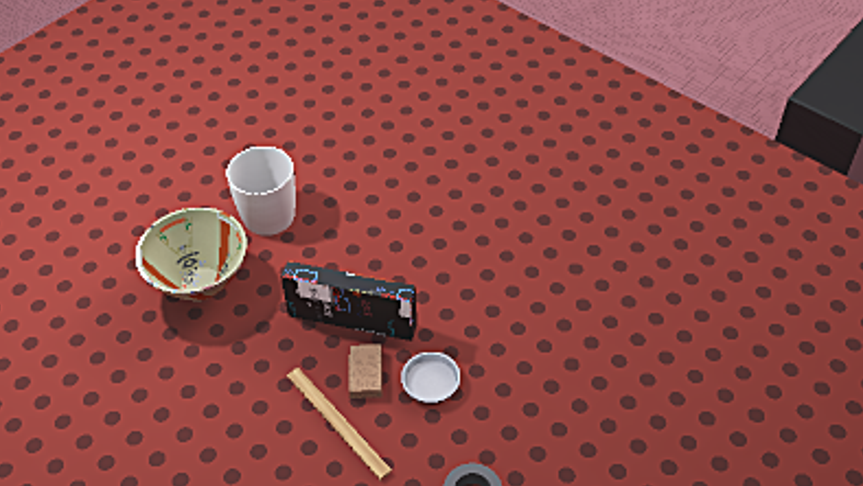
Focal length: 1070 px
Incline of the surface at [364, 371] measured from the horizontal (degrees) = 0
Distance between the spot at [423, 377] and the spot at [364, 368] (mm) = 56
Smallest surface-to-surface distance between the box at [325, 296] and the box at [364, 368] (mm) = 18
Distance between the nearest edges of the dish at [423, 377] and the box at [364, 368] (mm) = 19
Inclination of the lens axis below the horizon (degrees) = 51
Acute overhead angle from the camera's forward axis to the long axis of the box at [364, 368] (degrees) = 1
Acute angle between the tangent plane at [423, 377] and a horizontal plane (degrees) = 1
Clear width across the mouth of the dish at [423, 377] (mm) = 50
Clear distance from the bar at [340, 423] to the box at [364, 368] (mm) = 18
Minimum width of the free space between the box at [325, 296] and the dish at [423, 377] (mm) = 23
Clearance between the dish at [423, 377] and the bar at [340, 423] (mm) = 59
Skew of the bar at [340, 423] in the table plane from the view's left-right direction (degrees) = 50
